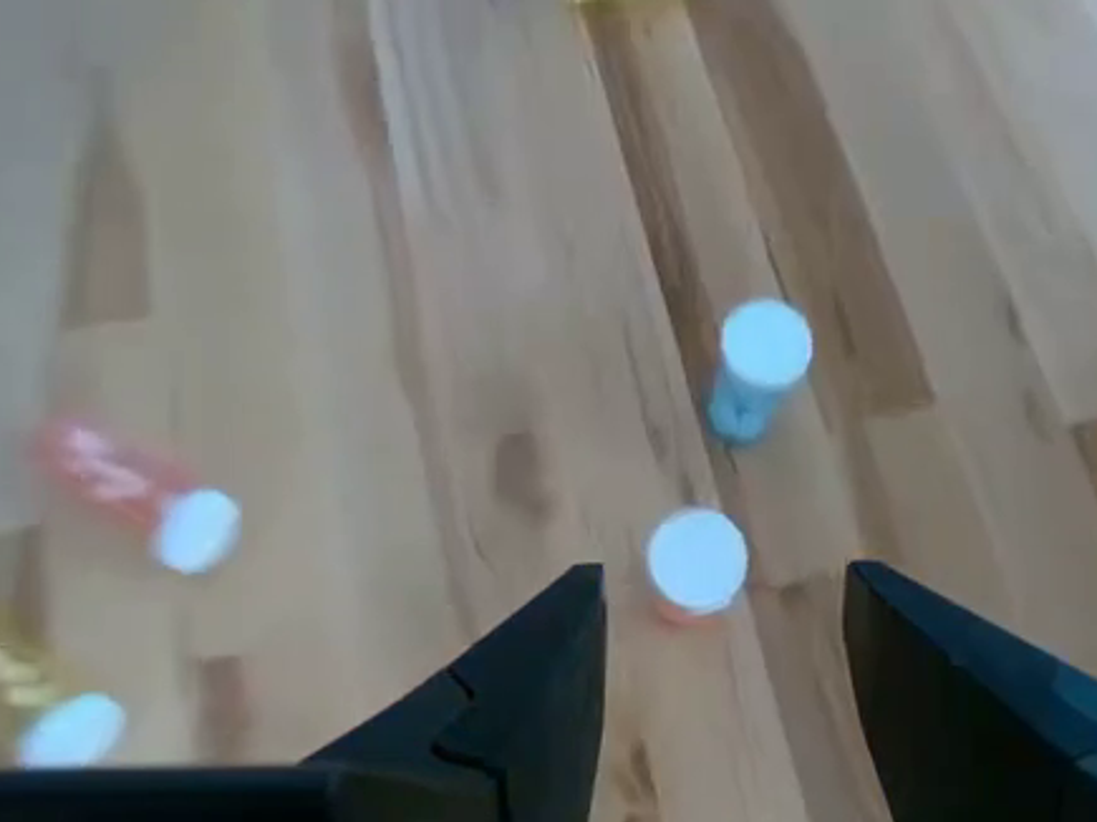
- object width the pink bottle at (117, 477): 24 mm
